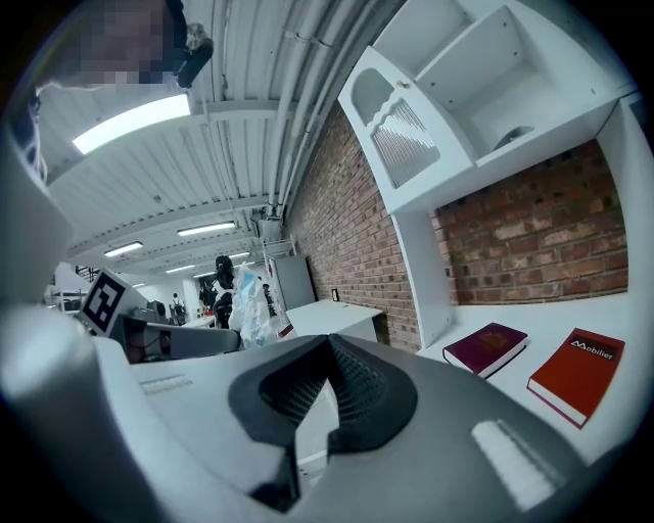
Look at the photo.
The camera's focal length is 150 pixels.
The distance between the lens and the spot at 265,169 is 2.09 m.
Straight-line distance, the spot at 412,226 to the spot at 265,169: 2.41 m.
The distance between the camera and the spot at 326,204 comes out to 1.56 m.
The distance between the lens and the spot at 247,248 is 3.97 m.
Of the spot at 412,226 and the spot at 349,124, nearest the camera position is the spot at 412,226.
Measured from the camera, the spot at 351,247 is 1.31 m away.
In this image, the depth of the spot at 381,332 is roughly 1.14 m.
